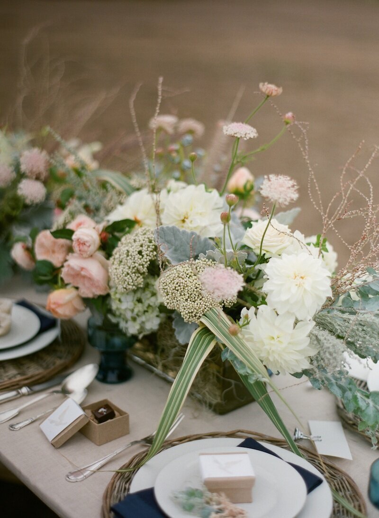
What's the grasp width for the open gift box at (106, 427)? 2.3 inches
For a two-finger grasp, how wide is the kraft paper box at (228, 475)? Something like 2.8 inches.
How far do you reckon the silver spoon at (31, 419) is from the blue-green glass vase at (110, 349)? Close to 6.6 inches.
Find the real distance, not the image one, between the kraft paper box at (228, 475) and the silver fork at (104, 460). Around 8.3 inches, point to point.
